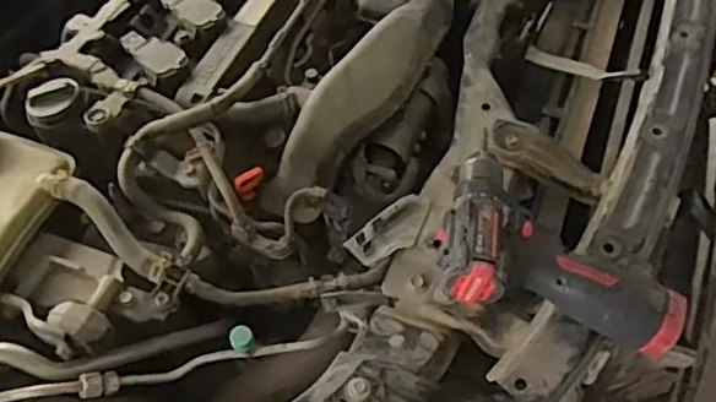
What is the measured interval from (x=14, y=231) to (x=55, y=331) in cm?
12.0

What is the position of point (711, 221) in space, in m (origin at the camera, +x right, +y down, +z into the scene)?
(0.508, 0.029, 1.008)

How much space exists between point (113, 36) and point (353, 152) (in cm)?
29.3

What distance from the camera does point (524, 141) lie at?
69.9 centimetres

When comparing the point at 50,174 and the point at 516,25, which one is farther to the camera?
the point at 516,25

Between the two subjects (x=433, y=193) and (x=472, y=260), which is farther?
(x=433, y=193)

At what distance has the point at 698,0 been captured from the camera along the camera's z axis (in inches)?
33.27

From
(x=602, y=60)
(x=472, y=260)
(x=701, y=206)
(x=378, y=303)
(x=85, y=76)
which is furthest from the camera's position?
(x=701, y=206)

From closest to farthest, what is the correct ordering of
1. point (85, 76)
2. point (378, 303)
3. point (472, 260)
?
point (472, 260) < point (378, 303) < point (85, 76)

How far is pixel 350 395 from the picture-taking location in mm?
546

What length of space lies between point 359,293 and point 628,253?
25.0 centimetres

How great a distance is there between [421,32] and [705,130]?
2.134ft

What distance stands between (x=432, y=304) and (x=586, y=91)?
1.181 ft

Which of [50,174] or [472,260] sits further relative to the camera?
[50,174]

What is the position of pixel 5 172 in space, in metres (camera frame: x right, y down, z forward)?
(-0.335, -0.027, 0.667)

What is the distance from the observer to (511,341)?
613 millimetres

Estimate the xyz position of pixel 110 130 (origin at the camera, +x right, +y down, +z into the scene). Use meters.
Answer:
(-0.246, -0.070, 0.698)

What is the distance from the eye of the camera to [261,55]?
767mm

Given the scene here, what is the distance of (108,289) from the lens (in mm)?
616

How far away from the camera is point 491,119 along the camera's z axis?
0.72 m

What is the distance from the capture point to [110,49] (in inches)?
29.60

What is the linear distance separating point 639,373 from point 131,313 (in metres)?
0.51

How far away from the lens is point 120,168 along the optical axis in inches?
26.05
